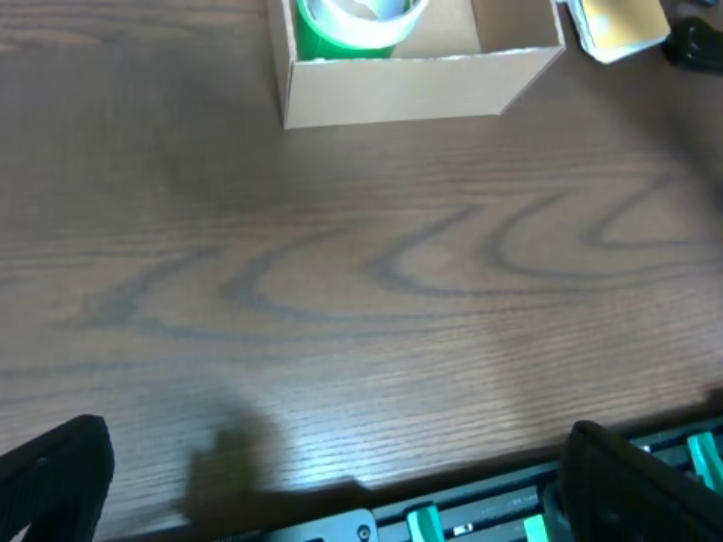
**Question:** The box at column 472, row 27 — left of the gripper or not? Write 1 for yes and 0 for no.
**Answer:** 0

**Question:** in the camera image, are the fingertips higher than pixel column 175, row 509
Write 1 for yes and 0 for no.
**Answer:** 1.

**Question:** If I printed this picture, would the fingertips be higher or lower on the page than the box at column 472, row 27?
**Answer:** In the picture, the fingertips appear lower than the box at column 472, row 27.

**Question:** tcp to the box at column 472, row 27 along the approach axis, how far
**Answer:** Roughly 42.1 cm ahead of the tips.

